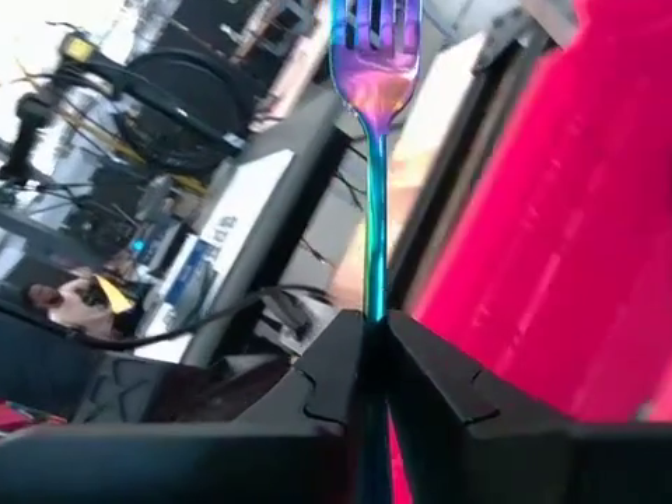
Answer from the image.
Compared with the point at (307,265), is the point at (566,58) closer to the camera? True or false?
True
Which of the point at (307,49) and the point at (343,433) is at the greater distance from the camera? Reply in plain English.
The point at (307,49) is deeper.
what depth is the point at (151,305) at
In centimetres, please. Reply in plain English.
Looks like 81.2 cm.
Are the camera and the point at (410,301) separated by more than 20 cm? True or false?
True
